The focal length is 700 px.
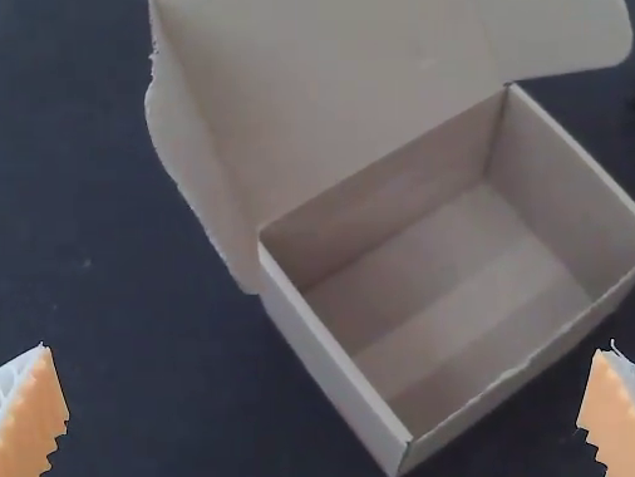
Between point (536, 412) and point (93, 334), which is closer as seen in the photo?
point (536, 412)

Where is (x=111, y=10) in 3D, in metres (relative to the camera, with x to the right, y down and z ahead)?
(-0.182, -0.201, 0.553)

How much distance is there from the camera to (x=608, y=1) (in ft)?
0.99

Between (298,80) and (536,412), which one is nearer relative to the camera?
(298,80)

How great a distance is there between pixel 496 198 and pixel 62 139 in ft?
1.03

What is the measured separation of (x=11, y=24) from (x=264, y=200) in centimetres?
39.0

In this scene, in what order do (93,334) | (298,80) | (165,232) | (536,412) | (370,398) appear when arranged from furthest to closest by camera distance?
(165,232) → (93,334) → (536,412) → (298,80) → (370,398)

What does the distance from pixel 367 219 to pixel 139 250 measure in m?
0.15

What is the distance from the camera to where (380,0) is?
322 mm

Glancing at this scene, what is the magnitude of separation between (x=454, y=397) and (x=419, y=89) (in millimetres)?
169

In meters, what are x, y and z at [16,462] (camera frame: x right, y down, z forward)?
(-0.051, 0.037, 0.101)

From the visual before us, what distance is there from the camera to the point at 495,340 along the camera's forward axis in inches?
15.31

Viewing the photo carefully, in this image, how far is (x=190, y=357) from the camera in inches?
15.47

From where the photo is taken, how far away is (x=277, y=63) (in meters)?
0.31

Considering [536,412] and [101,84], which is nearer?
[536,412]

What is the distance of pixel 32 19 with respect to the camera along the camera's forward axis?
0.56m

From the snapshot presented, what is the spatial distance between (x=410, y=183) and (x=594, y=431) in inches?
11.01

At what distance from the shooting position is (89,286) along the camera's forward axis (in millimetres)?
418

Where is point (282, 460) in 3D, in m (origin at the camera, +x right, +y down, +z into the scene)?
(-0.019, 0.120, 0.361)

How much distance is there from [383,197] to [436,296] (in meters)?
0.07

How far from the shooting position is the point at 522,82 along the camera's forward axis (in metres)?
0.49

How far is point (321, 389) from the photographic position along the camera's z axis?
1.246 ft

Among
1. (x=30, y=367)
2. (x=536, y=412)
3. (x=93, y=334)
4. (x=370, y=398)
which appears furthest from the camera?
(x=93, y=334)
